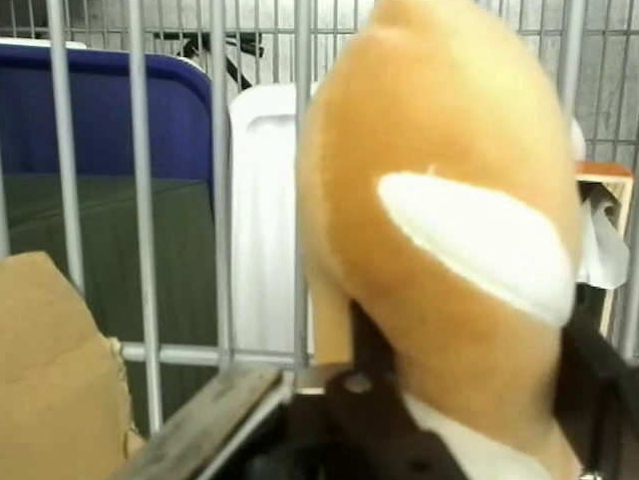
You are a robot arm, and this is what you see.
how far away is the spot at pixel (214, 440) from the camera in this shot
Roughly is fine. Approximately 113 millimetres
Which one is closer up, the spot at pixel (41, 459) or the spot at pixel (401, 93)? The spot at pixel (401, 93)
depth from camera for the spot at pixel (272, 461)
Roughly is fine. Approximately 107 millimetres
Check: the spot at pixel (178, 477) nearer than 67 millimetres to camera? No
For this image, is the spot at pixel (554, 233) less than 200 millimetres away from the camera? Yes
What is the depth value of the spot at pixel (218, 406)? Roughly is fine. Approximately 122 millimetres
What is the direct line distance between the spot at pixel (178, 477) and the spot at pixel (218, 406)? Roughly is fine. Approximately 19 millimetres
